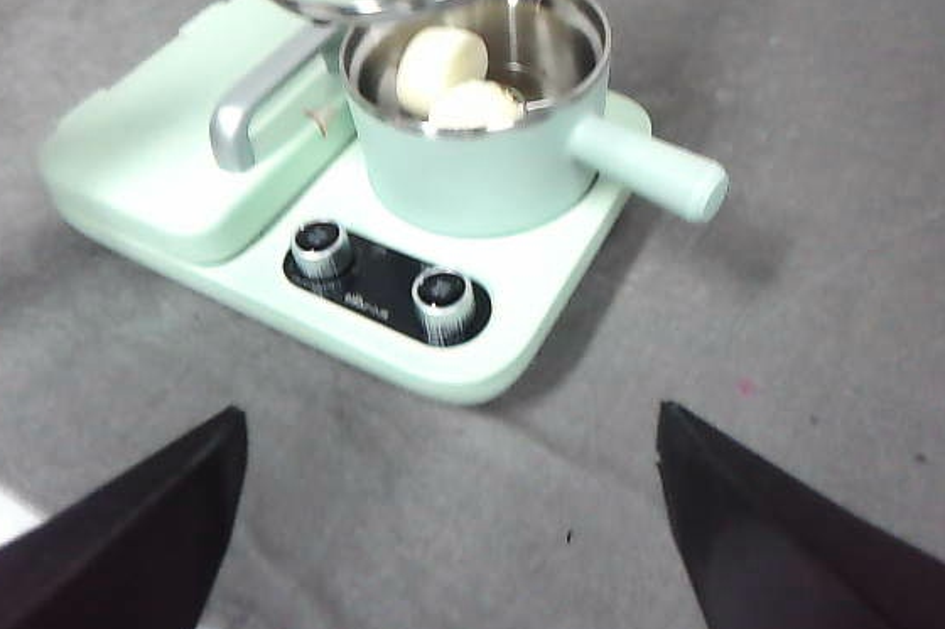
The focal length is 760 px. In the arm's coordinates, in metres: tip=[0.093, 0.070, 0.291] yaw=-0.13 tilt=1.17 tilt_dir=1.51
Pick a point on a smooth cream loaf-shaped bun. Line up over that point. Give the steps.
Smooth cream loaf-shaped bun: at (446, 66)
Spot straight below the gripper: below the image
Gap right in the image ≈ -0.024 m
Gap up in the image ≈ 0.332 m
Image right, in the arm's axes = (cos(yaw), sin(yaw)) = (cos(-0.13), sin(-0.13)) = (0.992, -0.130)
Image up, in the arm's axes = (-sin(yaw), cos(yaw)) = (0.130, 0.992)
Move = gap right · image right + gap up · image up = -0.024 · (0.992, -0.130) + 0.332 · (0.130, 0.992) = (0.019, 0.332) m
New position = tip + move = (0.093, 0.070) + (0.019, 0.332) = (0.112, 0.402) m
Distance to move = √(0.019² + 0.332²) = 0.333 m
Lined up before the move (within 0.02 m)? 0.333 ≥ 0.02, so no
